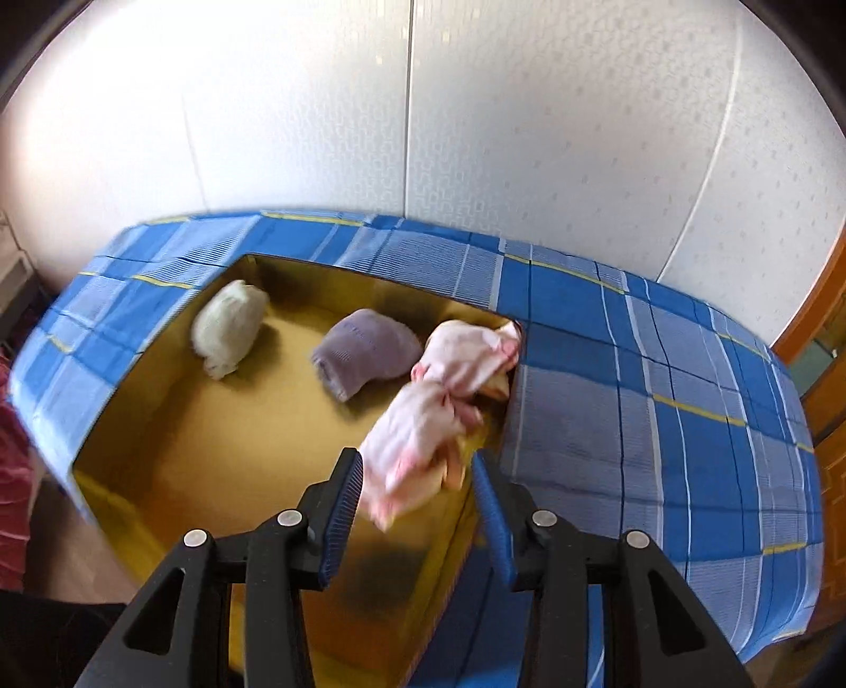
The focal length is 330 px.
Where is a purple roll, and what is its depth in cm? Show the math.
Location: (365, 349)
Edge pixels: (349, 314), (379, 380)
Apparent size = √((379 − 349)² + (380 − 314)²) = 72 px
Physical size ≈ 5.4 cm
Distance = focal length × physical size / apparent size = 330 × 5.4 / 72 = 24.8 cm
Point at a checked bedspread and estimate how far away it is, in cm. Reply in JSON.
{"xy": [660, 381], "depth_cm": 26.5}
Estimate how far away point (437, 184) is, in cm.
34.4
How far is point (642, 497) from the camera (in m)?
0.195
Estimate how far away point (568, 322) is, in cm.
30.8
